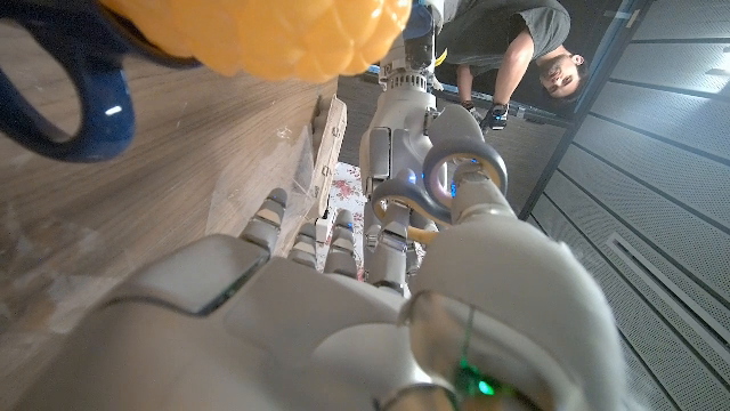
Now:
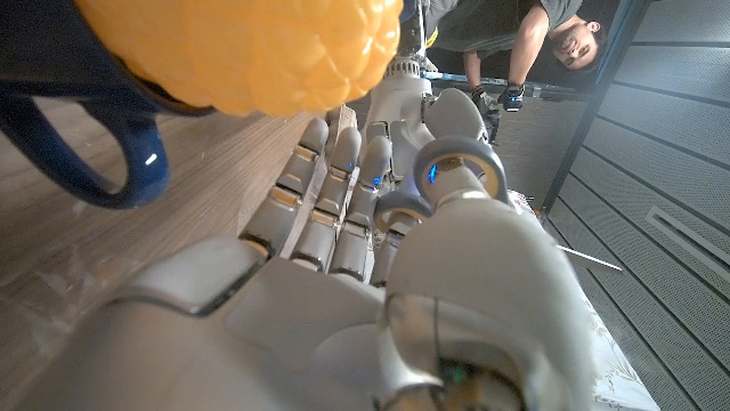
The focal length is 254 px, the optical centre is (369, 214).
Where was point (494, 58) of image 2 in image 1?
[485, 76]
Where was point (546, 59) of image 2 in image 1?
[532, 84]
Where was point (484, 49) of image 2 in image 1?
[476, 65]
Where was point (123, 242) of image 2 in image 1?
[74, 207]
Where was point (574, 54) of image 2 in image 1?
[557, 82]
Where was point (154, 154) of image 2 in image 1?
[118, 106]
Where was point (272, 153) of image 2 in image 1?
[255, 134]
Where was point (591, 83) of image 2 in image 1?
[570, 112]
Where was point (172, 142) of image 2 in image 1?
[144, 103]
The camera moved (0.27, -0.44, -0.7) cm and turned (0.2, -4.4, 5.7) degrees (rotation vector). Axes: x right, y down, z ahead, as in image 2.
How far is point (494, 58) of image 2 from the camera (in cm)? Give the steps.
In image 1: (485, 76)
Lens distortion: small, but non-square pixels can throw off triangulation
Depth by eye ≈ 173.7 cm
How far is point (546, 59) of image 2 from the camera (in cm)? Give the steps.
In image 1: (532, 84)
Lens distortion: small, but non-square pixels can throw off triangulation
Depth by eye ≈ 178.2 cm
